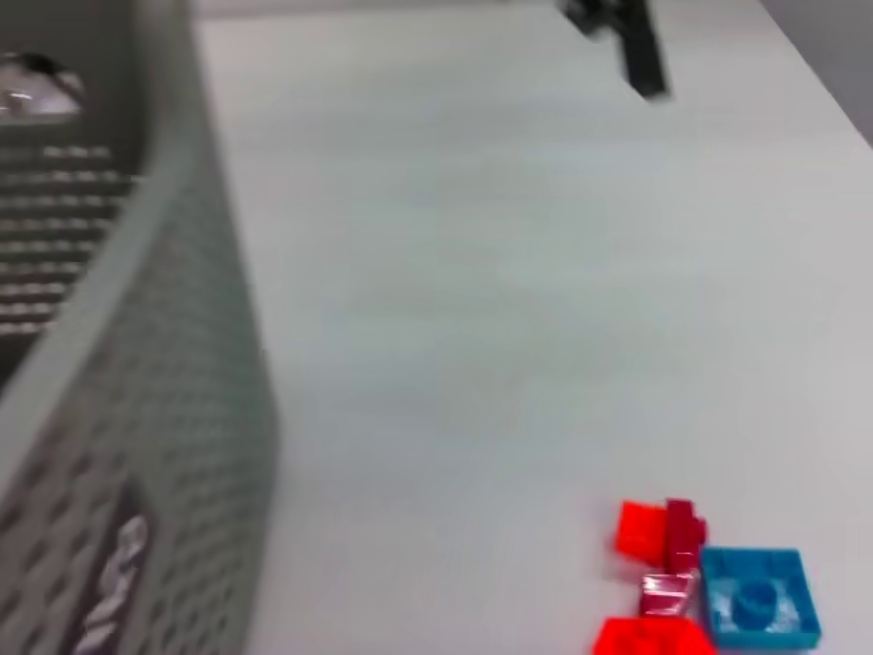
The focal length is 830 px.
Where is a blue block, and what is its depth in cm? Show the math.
Pixel: (756, 590)
Edge pixels: (705, 598), (810, 598)
Size in pixels = 810 - 705 = 105 px
Actual size ~ 3.3 cm
Distance = focal length * actual size / size in pixels = 830 * 3.3 / 105 = 26.1 cm
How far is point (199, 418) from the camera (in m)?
0.217
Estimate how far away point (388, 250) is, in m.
0.478
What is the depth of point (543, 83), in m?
0.666
